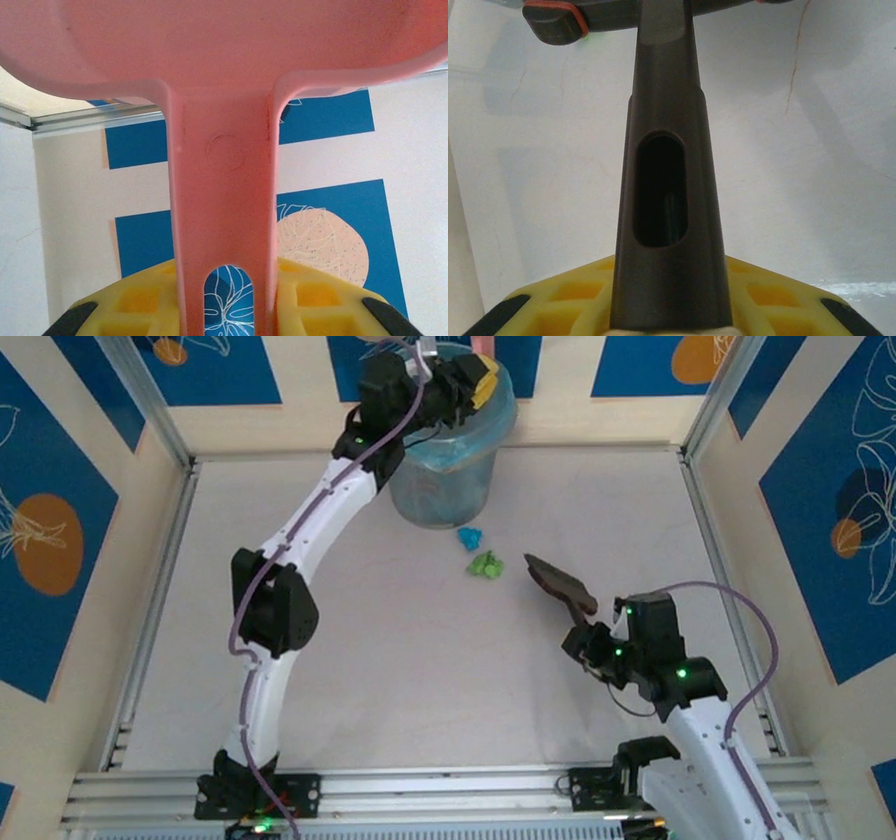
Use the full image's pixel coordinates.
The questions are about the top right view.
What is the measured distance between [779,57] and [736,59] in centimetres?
2.9

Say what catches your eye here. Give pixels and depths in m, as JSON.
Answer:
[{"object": "brush handle", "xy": [671, 175], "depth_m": 0.065}]

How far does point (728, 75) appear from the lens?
19.3 cm

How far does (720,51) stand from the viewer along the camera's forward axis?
19.5 centimetres

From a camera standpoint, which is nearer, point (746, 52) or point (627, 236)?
point (627, 236)

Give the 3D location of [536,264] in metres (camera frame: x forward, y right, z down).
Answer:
(0.431, -0.211, 0.152)

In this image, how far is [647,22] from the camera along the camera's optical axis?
0.285 feet

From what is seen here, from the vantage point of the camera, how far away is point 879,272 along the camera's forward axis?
14.8cm

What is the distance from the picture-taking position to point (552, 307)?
2.35 inches

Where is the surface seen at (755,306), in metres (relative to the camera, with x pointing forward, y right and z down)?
(0.061, 0.019, 0.031)

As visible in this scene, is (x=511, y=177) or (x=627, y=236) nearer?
(x=627, y=236)

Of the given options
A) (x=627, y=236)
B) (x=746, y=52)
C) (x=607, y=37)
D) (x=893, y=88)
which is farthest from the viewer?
(x=607, y=37)

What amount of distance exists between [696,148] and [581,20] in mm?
84

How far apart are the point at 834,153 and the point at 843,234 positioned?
0.047 m

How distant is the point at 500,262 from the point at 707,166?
630 mm

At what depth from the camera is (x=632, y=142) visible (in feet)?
0.213

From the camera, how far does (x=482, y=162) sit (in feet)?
1.814

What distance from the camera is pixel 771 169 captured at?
0.591 feet
